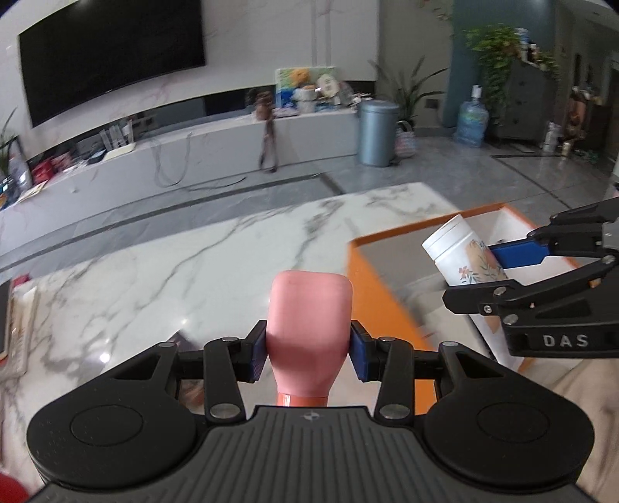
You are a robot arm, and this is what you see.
The estimated depth of the jar at (x=462, y=252) from the camera is 160 mm.
The estimated distance from the orange box at (x=387, y=306) to the jar at (x=462, y=252) is 126 mm.
The depth of the spot at (x=313, y=341) is 126 mm.
Seen from the camera, of the orange box at (x=387, y=306) and the pink bottle at (x=310, y=321) the further one is the orange box.
